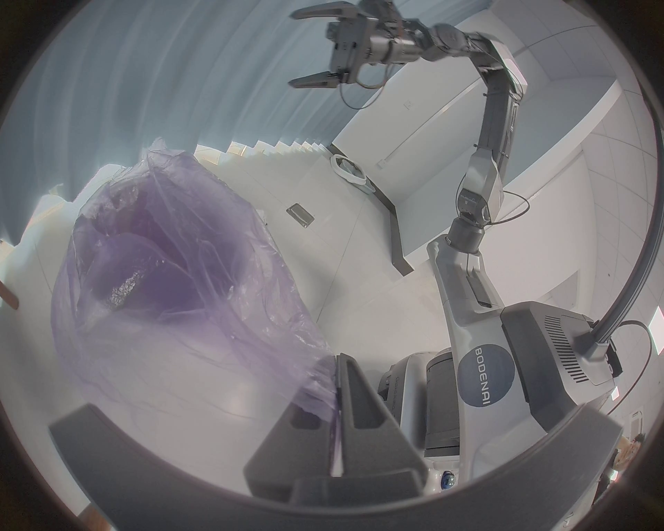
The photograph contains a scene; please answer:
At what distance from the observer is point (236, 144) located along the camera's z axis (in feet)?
2.428

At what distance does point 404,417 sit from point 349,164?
6.698ft

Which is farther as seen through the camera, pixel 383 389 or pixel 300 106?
pixel 300 106

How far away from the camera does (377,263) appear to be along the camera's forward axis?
3.391 feet

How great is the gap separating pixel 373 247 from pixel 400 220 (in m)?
0.724

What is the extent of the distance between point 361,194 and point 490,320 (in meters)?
1.645

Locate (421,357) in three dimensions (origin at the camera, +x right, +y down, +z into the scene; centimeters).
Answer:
(22.3, 23.1, 39.3)

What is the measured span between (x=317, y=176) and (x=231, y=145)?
2.077 ft

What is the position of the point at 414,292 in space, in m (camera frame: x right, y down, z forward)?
(0.579, 0.185, 1.200)

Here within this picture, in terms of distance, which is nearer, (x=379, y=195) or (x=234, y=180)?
(x=234, y=180)

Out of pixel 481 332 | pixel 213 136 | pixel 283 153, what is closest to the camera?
pixel 481 332

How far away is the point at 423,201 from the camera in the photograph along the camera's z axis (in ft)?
4.989

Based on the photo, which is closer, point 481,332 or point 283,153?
point 481,332

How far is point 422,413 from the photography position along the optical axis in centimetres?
26.7

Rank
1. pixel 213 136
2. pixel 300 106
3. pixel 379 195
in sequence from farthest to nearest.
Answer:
pixel 379 195 > pixel 300 106 > pixel 213 136

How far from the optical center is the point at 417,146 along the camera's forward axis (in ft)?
5.118

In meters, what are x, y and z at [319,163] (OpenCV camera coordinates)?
(-0.112, -0.875, 1.392)

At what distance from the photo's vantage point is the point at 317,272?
651 mm

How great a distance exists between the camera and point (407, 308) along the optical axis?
98.9 cm

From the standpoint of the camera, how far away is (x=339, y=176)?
1.513 m

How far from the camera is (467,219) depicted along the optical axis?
0.334 meters

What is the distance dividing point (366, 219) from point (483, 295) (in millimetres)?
1137

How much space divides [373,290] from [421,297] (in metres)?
0.626
